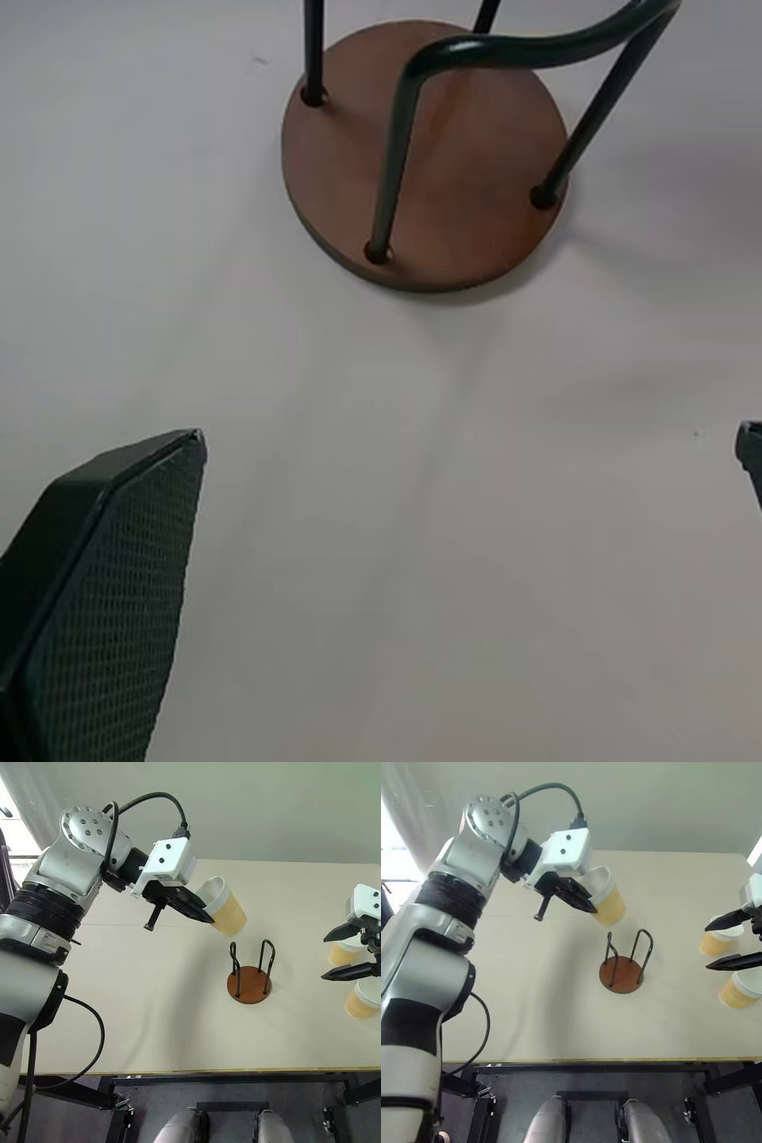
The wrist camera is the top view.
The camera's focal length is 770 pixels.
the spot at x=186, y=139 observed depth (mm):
263
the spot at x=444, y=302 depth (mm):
263
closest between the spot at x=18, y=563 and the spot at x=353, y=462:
spot at x=18, y=563
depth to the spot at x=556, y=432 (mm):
258
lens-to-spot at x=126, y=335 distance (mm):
249
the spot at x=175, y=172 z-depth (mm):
260
